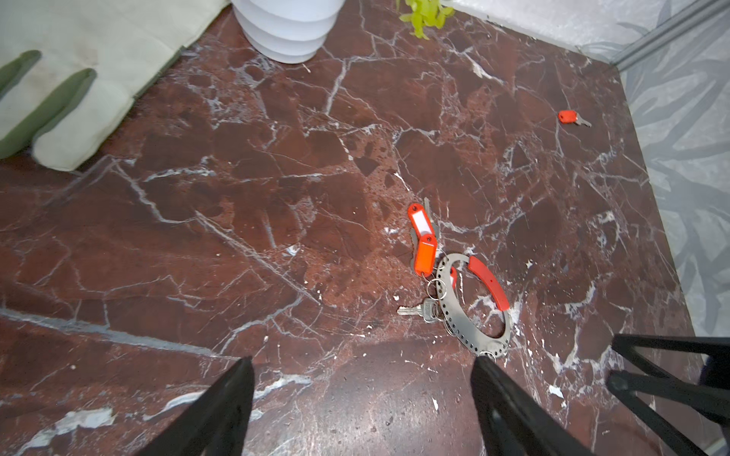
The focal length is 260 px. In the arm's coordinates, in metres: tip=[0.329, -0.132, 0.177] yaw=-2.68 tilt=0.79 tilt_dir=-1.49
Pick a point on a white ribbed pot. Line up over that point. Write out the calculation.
White ribbed pot: pixel (287, 27)
Spot straight below the gripper: (298, 328)
Error right in the picture ≈ -0.035 m
Error up in the picture ≈ 0.258 m
Picture right, in the arm's axes = (cos(yaw), sin(yaw)) = (cos(-2.68), sin(-2.68)) = (-0.895, -0.445)
Picture up, in the arm's axes = (-sin(yaw), cos(yaw)) = (0.445, -0.895)
Move = error right * picture right + error up * picture up = -0.035 * (-0.895, -0.445) + 0.258 * (0.445, -0.895) = (0.146, -0.215) m
New position = tip + move = (0.329, -0.132) + (0.146, -0.215) = (0.475, -0.347) m
Distance to move = sqrt(0.146^2 + (-0.215)^2) = 0.260 m
Lined up before the move (within 0.02 m)? 0.260 >= 0.02, so no
